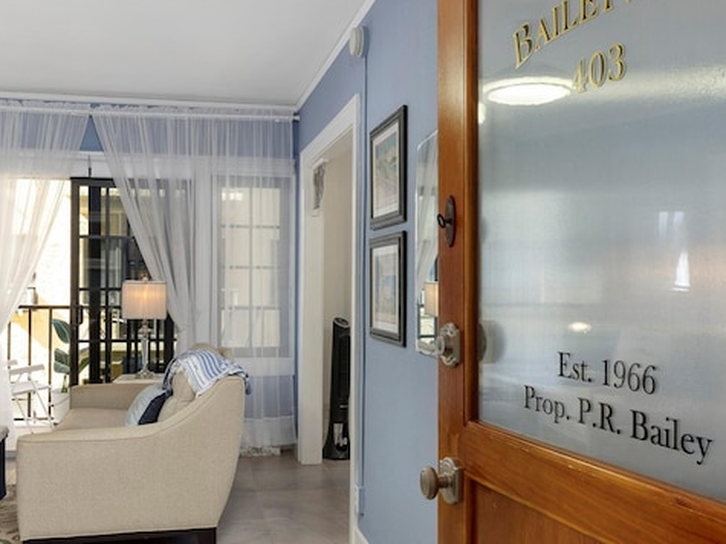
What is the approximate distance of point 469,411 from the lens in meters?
1.34

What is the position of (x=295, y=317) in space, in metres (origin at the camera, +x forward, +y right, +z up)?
(5.74, -0.52, -0.35)

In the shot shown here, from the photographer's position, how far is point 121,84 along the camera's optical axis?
517 cm

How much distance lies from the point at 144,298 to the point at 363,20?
8.39 feet

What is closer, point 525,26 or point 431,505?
point 525,26

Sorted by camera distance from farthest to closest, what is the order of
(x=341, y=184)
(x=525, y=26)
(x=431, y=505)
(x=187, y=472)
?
1. (x=341, y=184)
2. (x=187, y=472)
3. (x=431, y=505)
4. (x=525, y=26)

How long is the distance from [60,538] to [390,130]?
92.0 inches

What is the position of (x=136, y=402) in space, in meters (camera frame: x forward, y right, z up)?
(4.10, -1.24, -0.72)

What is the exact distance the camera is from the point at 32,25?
13.0ft

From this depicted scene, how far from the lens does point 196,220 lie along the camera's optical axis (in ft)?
18.5

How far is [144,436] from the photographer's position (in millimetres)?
3359

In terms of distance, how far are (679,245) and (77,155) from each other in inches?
208

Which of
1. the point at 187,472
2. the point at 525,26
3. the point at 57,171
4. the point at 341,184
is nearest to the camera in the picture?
the point at 525,26

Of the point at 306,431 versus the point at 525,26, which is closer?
the point at 525,26

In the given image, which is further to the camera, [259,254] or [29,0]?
[259,254]

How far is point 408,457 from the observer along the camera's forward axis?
9.76ft

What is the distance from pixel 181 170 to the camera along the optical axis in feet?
18.3

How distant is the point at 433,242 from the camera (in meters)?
2.66

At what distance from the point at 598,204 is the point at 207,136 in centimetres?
490

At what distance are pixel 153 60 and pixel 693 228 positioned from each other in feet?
13.9

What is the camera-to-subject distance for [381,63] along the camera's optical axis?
3.38 m

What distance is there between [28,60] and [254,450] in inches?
122

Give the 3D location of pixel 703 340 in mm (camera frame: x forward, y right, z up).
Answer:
(890, 400, -80)
